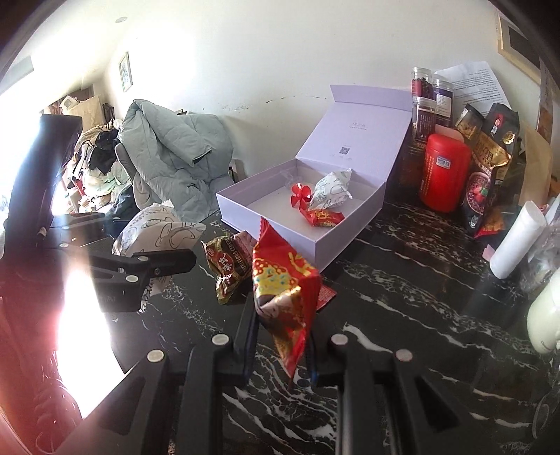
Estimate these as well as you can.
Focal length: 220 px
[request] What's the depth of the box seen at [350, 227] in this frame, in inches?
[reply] About 12 in from the camera.
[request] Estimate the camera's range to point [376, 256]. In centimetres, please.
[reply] 30 cm.
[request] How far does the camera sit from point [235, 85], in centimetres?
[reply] Somewhere near 74 cm.
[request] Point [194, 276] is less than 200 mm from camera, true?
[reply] No.
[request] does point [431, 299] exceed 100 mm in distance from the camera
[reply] Yes.
